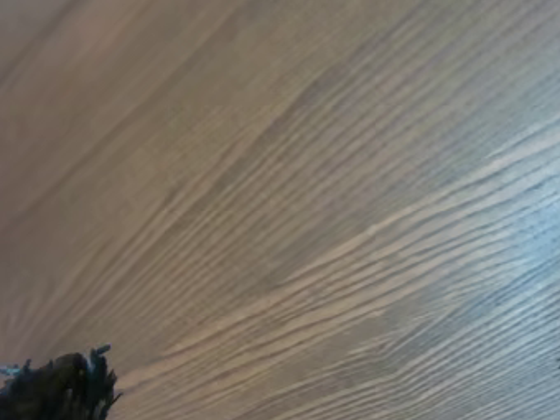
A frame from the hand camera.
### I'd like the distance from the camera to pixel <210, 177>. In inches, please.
17.9 inches

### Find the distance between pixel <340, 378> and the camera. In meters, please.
0.369 meters

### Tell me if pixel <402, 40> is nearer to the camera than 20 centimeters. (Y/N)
N

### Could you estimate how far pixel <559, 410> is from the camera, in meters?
0.283 meters

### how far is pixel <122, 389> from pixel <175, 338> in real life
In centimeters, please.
7.8 centimeters

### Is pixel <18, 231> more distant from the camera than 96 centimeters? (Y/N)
N

